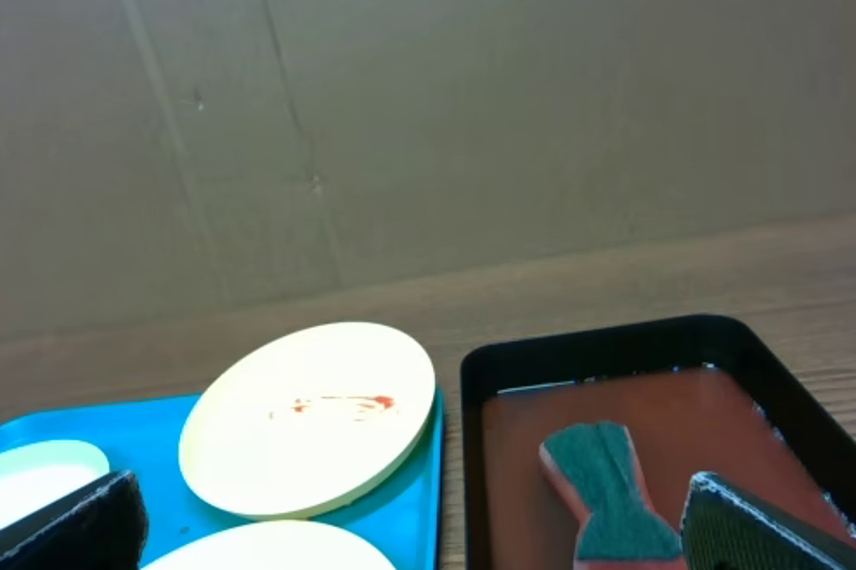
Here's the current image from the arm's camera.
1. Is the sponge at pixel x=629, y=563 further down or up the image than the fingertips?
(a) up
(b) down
b
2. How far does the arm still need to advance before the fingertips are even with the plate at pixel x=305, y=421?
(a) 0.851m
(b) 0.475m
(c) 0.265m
c
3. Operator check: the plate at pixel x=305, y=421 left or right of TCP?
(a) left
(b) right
a
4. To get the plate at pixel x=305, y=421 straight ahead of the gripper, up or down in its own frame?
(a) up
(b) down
b
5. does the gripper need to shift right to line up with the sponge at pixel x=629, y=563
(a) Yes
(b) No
a
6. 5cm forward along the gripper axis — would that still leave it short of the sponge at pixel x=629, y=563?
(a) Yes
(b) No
a
